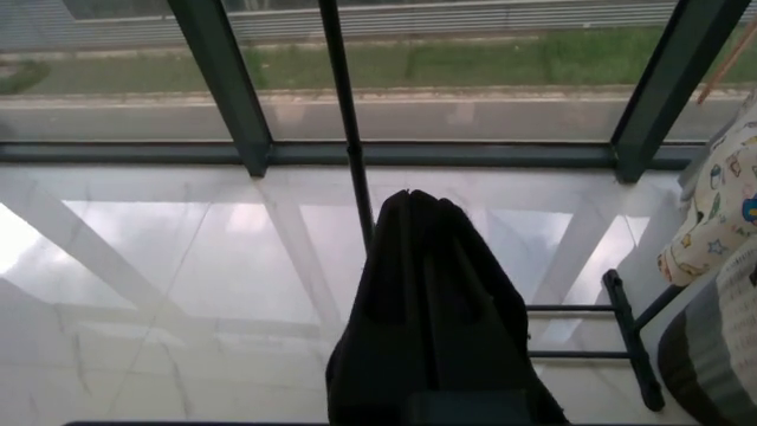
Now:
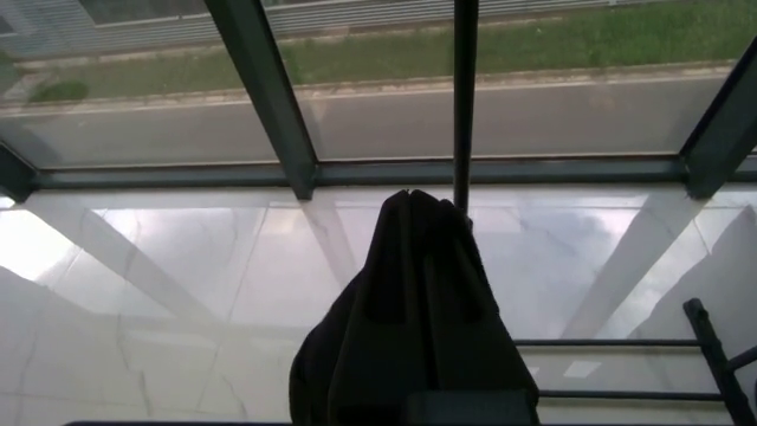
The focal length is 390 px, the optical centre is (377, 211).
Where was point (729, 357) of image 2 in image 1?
[635, 319]
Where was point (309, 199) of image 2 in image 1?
[262, 176]
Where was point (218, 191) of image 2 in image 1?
[173, 168]
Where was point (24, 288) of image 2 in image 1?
out of view
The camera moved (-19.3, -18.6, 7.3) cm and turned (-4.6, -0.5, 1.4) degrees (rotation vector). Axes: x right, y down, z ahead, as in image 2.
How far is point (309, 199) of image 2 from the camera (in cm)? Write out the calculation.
Match in image 1: (262, 176)
Lens distortion: small
Without the rotation = (262, 176) rotated by (4.6, 0.5, -1.4) degrees = (263, 147)
Parallax in y = 147 − 199 = -52 px
Pixels from centre = 147 − 211 = -64 px
Depth = (focal length × move down − pixels from centre × move ahead) / parallax = (390 × (-18.6) − (-64) × 7.3) / (-52) = (-7254 − (-467.2)) / (-52) = -6786.8 / (-52) = 130.5 cm
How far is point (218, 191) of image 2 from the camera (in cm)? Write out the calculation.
Match in image 1: (173, 168)
Lens distortion: small
Without the rotation = (173, 168) rotated by (4.6, 0.5, -1.4) degrees = (174, 141)
Parallax in y = 141 − 191 = -50 px
Pixels from centre = 141 − 211 = -70 px
Depth = (focal length × move down − pixels from centre × move ahead) / parallax = (390 × (-18.6) − (-70) × 7.3) / (-50) = (-7254 − (-511)) / (-50) = -6743 / (-50) = 134.9 cm
